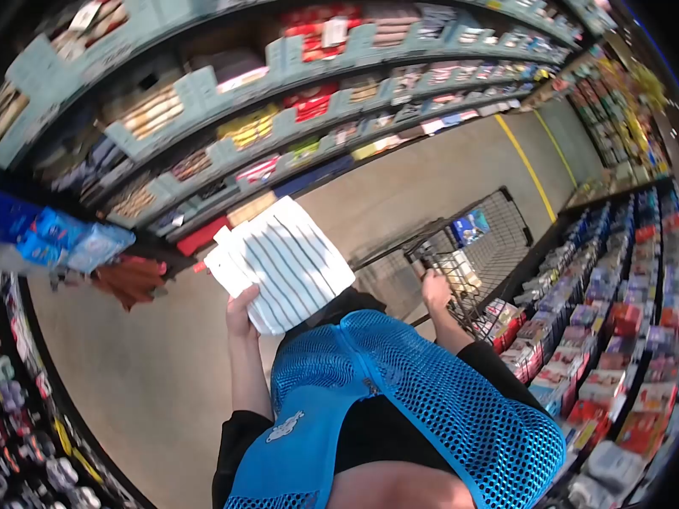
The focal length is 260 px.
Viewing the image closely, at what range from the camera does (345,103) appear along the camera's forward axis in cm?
78.7

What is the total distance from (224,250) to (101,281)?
2.713 feet

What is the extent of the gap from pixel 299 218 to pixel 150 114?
403 millimetres

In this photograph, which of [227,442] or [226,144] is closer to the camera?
[227,442]

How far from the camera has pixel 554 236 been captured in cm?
195.0

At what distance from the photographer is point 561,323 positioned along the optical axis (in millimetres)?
981

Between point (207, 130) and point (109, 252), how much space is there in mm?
430

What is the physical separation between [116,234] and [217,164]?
37.3 cm

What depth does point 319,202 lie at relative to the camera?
1492 mm

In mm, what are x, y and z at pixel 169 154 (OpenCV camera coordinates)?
(-425, -261, 522)

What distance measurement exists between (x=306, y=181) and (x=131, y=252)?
0.952m

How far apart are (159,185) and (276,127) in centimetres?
39.3

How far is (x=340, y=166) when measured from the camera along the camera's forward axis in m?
1.433

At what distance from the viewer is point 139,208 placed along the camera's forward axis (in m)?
0.608

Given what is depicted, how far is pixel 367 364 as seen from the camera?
13.68 inches

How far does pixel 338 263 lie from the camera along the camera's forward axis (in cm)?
40.9

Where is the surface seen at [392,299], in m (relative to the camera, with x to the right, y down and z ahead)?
(0.334, 0.278, 1.589)

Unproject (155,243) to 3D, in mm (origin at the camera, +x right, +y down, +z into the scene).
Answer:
(-809, -56, 942)

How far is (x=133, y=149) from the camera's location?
1.334 ft
